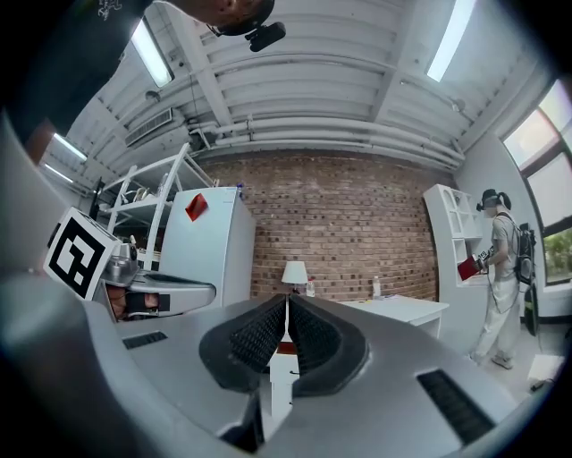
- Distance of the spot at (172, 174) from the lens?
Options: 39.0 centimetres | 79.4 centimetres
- 79.4 centimetres
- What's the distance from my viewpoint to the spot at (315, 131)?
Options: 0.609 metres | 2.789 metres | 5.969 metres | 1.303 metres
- 1.303 metres
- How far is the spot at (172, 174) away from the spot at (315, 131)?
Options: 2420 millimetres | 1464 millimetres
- 1464 millimetres
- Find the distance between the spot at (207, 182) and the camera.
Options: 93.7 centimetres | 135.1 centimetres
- 135.1 centimetres
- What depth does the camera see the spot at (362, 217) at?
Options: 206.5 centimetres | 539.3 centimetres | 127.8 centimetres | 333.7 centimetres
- 127.8 centimetres
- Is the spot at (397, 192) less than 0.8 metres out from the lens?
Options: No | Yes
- No
